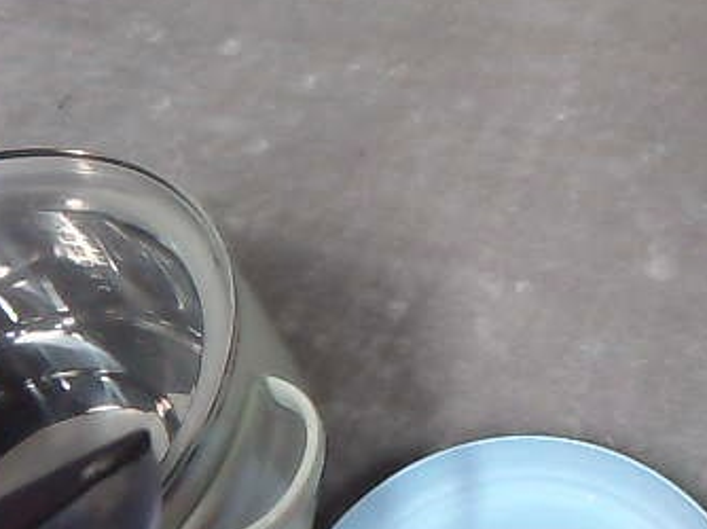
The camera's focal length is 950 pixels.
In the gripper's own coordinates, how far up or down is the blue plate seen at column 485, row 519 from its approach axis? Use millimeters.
Down 189 millimetres
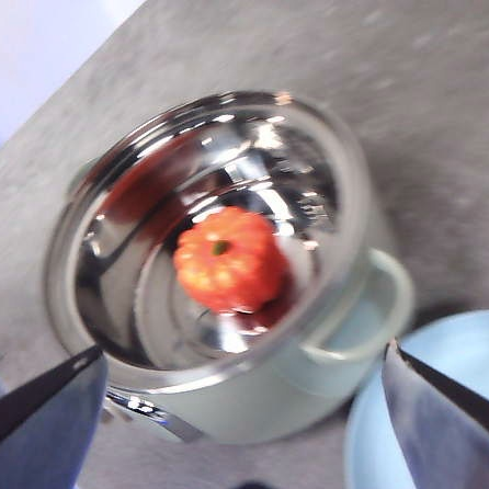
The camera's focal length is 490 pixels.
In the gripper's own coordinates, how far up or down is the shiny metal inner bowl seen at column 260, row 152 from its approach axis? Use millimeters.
Up 12 millimetres
